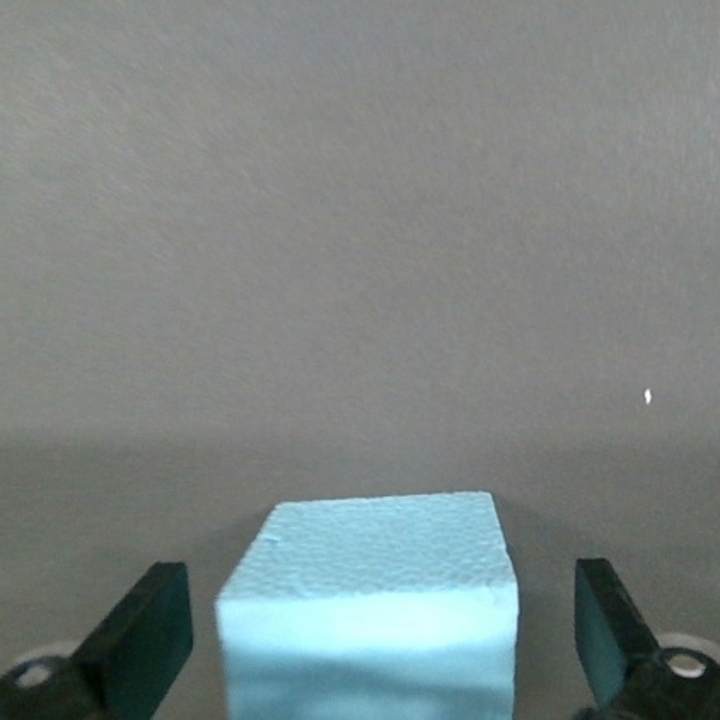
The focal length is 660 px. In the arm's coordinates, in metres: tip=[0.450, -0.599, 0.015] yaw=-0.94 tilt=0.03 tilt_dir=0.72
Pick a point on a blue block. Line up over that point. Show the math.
Blue block: at (371, 621)
Going straight down, the gripper lands at: (385, 603)
Offset right in the picture ≈ 0.001 m
Offset up in the picture ≈ 0.014 m (as if seen from straight overhead; perspective puts the point's pixel below the landing spot)
Picture right, in the arm's axes = (cos(yaw), sin(yaw)) = (cos(-0.94), sin(-0.94)) = (0.590, -0.808)
Picture up, in the arm's axes = (-sin(yaw), cos(yaw)) = (0.808, 0.590)
Move = offset right × picture right + offset up × picture up = 0.001 × (0.590, -0.808) + 0.014 × (0.808, 0.590) = (0.012, 0.007) m
Goal = tip + move = (0.450, -0.599) + (0.012, 0.007) = (0.462, -0.592) m
Length of the move = √(0.012² + 0.007²) = 0.014 m
Lined up before moving (within 0.02 m)? 0.014 < 0.02, so yes
